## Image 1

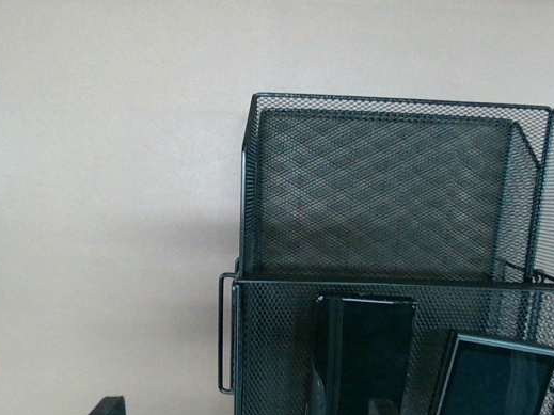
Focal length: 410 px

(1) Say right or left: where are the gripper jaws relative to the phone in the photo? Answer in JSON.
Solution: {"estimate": "left"}
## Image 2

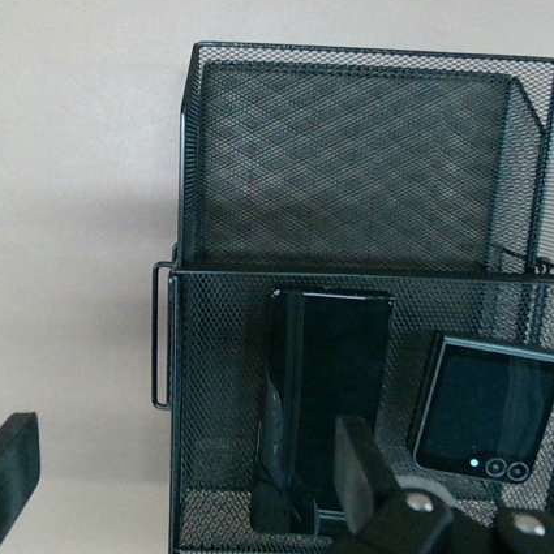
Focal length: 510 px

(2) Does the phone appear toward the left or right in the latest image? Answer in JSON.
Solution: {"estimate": "right"}
